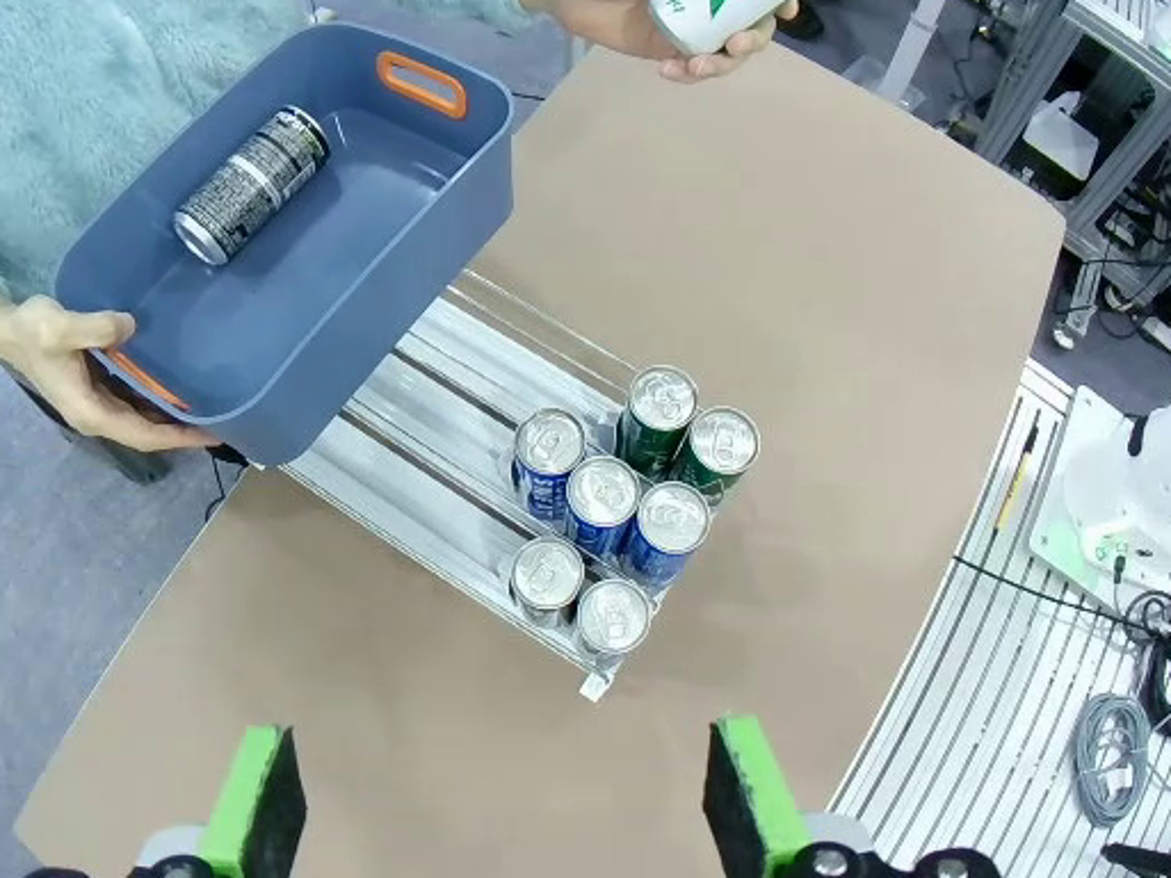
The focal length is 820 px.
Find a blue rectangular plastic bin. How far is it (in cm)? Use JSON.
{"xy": [252, 350], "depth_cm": 53.9}
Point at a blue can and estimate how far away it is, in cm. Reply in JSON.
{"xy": [601, 486], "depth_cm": 56.8}
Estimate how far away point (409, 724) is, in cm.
66.5
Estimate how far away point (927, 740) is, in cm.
76.6
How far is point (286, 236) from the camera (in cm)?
56.8
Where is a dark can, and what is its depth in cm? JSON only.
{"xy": [286, 151], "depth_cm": 52.9}
